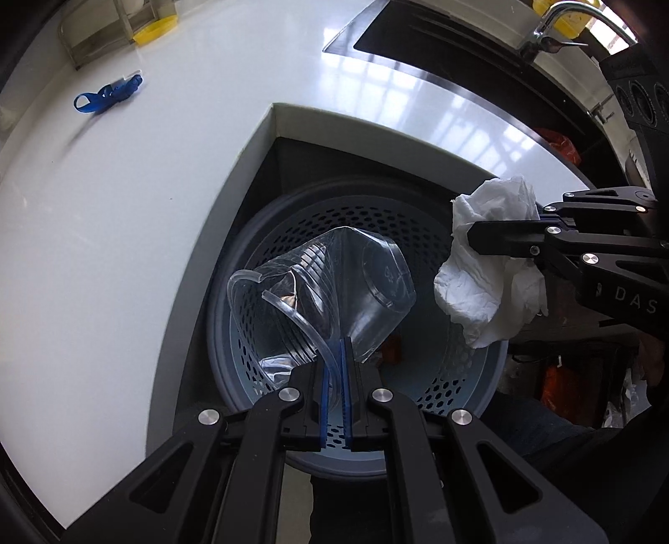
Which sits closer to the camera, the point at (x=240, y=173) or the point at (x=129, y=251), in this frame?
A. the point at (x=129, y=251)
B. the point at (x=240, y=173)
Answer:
A
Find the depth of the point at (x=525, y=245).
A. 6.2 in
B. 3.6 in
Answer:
B
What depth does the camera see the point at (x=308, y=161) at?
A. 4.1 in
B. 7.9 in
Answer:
B
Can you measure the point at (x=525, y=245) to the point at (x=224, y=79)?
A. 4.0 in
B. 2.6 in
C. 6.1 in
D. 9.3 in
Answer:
D
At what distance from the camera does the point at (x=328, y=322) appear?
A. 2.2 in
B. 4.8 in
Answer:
B
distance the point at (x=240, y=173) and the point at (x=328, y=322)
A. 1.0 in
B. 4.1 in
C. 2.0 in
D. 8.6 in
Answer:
B
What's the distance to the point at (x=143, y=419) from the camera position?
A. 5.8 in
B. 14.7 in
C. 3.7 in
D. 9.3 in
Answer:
C
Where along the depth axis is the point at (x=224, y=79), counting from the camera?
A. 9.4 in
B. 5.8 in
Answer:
B
